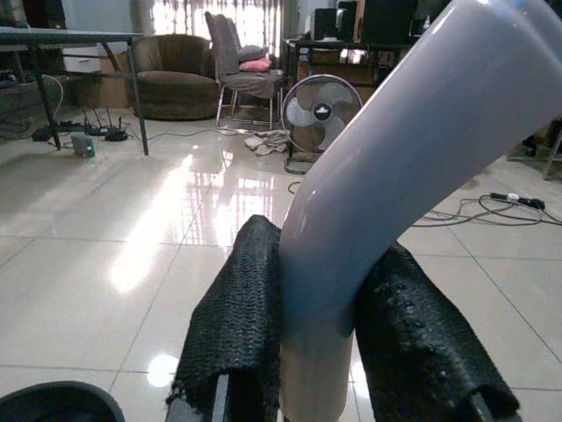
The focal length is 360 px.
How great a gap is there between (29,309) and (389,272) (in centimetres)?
113.1

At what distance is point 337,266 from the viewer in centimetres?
6.9

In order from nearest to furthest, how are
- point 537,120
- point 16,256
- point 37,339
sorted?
point 537,120 < point 37,339 < point 16,256

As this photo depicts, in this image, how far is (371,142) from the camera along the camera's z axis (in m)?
0.064

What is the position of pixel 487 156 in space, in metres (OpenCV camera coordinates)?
(0.037, -0.009, 0.064)

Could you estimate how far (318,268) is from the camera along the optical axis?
7.0 centimetres

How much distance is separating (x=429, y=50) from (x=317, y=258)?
1.67 inches

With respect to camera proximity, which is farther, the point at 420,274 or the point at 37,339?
the point at 37,339

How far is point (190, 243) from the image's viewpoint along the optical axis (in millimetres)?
1238

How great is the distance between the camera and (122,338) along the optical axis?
2.830 feet

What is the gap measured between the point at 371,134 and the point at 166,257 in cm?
117.7

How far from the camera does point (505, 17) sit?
57 mm

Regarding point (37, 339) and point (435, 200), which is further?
point (37, 339)

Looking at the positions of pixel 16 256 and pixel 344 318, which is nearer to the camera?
pixel 344 318

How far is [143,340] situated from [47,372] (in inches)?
7.83

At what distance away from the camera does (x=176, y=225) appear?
1.338 m

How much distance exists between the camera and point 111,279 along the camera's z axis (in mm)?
1056

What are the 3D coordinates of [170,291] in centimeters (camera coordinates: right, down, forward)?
(-31.5, 24.1, 101.6)

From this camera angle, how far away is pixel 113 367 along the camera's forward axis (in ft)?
2.608

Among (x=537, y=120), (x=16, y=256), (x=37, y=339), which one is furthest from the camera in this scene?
(x=16, y=256)

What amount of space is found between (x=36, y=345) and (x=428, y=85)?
3.420 ft

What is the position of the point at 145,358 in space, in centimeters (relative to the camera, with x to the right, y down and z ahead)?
(-31.3, 34.8, 81.8)
